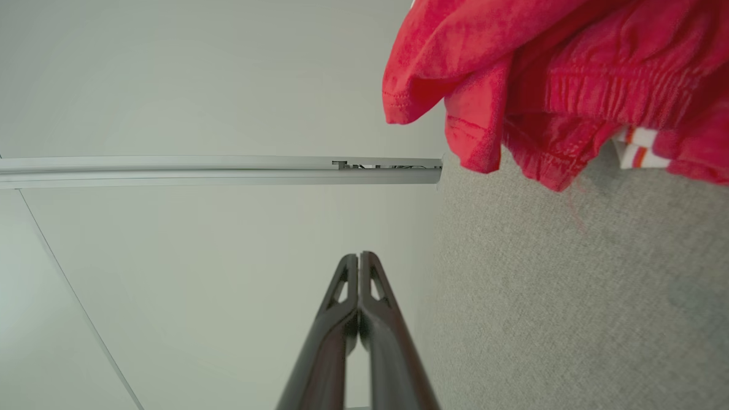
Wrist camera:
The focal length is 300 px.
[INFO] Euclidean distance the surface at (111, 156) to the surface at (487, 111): 721 millimetres
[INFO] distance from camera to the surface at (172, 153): 602 millimetres
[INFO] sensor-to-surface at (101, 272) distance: 668 millimetres
